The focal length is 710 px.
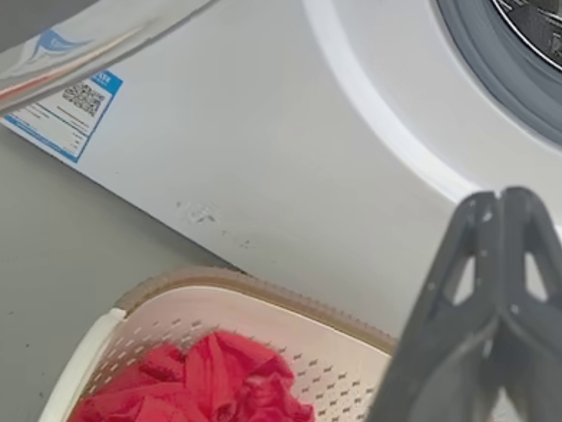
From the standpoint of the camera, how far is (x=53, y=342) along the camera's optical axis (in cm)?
59.9

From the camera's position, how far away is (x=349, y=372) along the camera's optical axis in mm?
559

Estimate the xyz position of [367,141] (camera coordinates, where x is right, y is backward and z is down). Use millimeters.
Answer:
(60, -516, -50)

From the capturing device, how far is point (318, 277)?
0.64 m

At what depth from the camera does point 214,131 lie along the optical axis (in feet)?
1.86

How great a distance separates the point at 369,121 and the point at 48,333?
0.943 feet

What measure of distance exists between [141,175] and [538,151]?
321mm

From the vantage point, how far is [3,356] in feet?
1.91

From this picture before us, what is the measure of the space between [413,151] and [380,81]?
0.06 meters

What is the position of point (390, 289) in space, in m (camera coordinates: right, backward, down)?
(0.091, -0.612, 0.068)

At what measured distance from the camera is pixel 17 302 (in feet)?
1.99

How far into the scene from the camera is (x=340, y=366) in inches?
21.92

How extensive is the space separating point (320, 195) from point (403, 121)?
96 millimetres

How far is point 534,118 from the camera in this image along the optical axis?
18.57 inches

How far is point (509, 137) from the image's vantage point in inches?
19.24

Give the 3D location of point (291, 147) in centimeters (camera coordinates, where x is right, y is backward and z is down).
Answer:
(0.8, -54.8, -4.7)
